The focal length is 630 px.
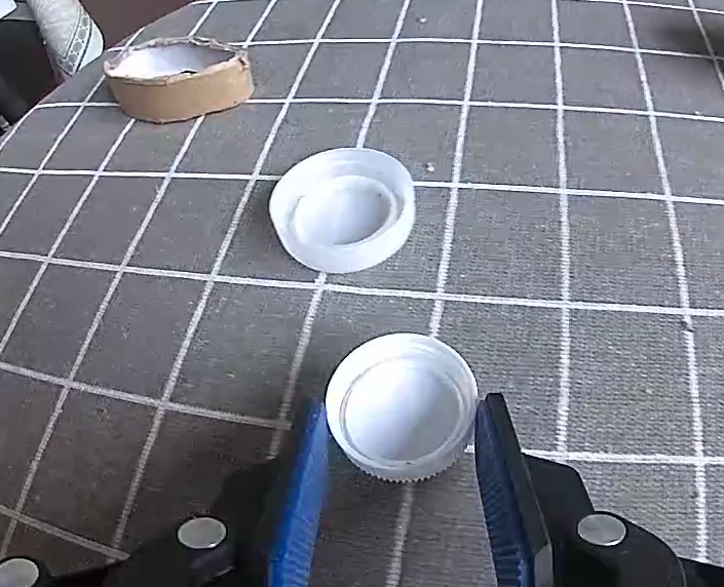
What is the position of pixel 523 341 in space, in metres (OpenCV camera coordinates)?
(0.039, 0.012, 0.150)

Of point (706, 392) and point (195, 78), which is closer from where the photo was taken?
point (706, 392)

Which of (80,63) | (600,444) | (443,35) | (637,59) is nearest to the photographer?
(600,444)

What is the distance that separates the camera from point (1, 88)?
28.11 inches

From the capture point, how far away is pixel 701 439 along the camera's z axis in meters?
0.13

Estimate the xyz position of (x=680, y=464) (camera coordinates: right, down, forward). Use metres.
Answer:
(0.070, 0.039, 0.124)

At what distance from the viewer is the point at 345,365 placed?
13.5 centimetres

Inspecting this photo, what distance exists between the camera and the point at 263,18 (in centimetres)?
26.6

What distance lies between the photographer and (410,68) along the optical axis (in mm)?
225

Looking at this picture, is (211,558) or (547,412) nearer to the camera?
(211,558)

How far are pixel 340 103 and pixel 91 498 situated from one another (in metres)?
0.15

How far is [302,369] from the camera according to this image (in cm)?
15.5

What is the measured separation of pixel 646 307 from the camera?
0.491 ft

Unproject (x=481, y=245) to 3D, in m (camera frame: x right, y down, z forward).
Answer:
(0.032, -0.013, 0.170)

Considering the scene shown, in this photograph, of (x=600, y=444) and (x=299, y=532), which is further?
(x=600, y=444)

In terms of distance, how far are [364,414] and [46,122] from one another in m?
0.20

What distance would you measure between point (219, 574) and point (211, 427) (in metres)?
0.07

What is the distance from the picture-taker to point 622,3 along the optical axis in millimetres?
237

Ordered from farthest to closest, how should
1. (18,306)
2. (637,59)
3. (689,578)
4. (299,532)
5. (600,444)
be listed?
(637,59), (18,306), (600,444), (299,532), (689,578)

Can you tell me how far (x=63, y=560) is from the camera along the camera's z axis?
0.13 m

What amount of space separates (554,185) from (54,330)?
15.7cm

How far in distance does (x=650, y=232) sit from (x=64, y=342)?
0.565ft
